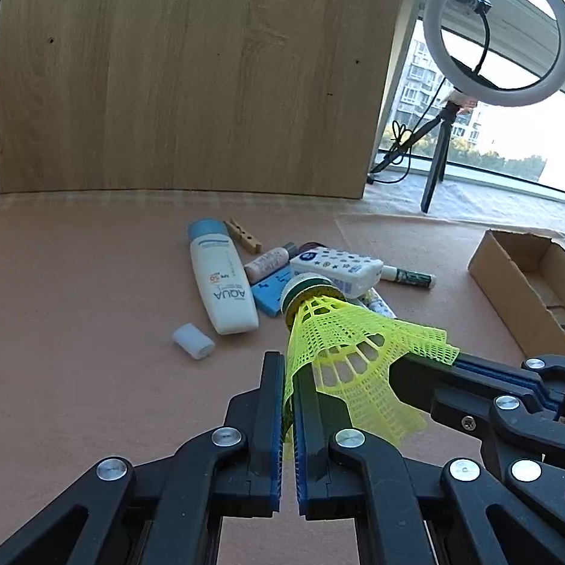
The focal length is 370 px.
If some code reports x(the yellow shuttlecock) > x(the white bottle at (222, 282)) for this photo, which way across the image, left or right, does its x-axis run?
right

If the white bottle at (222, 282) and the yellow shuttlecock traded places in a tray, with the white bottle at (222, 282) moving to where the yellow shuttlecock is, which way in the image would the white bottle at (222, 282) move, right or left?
right

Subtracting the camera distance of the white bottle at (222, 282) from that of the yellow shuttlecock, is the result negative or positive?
negative

